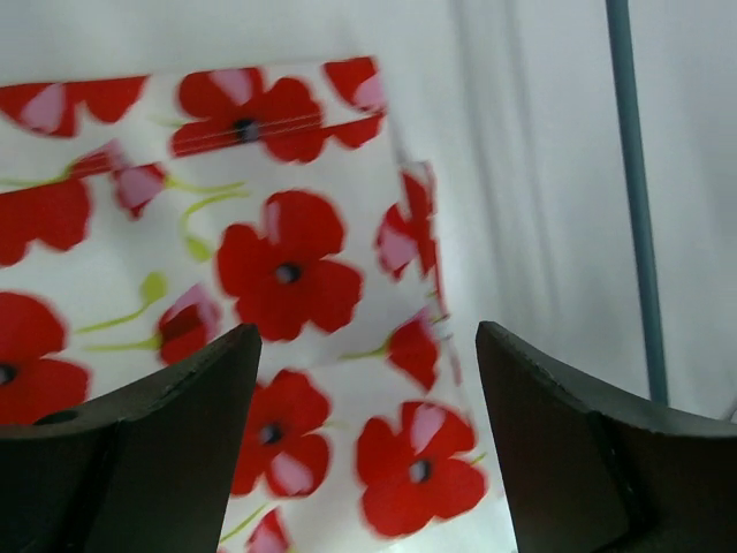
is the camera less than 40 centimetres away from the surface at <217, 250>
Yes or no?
Yes.
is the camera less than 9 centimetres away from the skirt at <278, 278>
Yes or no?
No.
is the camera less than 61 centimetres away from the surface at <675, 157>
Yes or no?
Yes.
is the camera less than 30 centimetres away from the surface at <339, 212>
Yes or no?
Yes.
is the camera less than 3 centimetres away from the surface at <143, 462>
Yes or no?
No.
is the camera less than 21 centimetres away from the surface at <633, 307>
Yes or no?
No.
